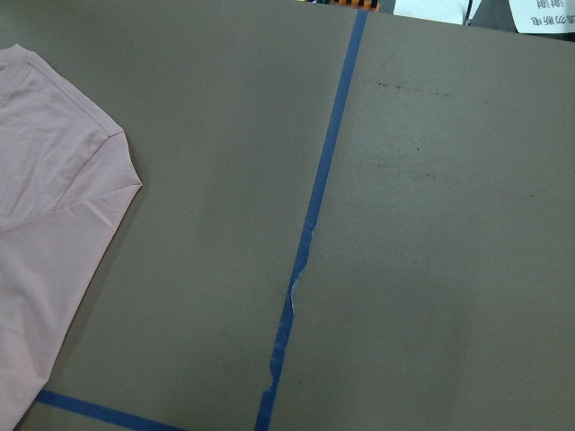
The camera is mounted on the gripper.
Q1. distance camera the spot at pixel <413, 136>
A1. The depth is 368 mm.

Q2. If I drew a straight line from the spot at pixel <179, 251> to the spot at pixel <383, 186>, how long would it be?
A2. Around 182 mm.

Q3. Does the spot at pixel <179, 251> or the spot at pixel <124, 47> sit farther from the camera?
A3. The spot at pixel <124, 47> is the more distant one.

